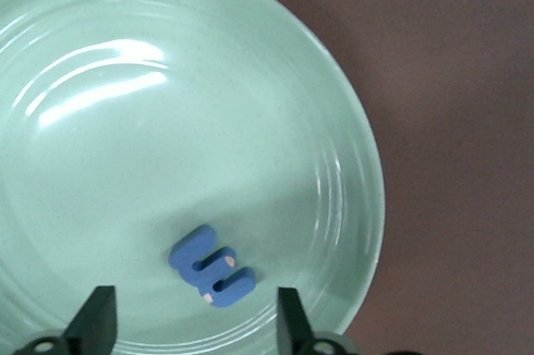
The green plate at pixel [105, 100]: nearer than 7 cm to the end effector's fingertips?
No
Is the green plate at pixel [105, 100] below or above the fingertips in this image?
Above
